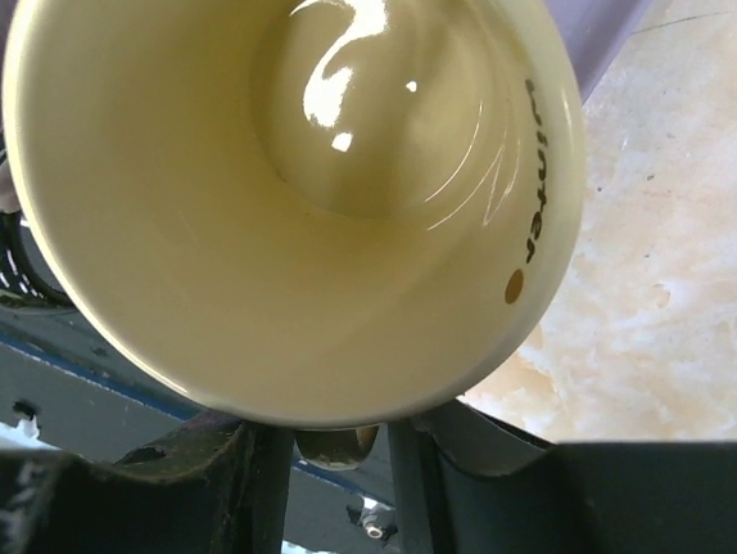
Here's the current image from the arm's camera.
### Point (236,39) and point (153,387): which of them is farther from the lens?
point (153,387)

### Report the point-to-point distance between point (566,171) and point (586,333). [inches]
5.3 inches

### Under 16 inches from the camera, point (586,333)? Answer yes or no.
yes

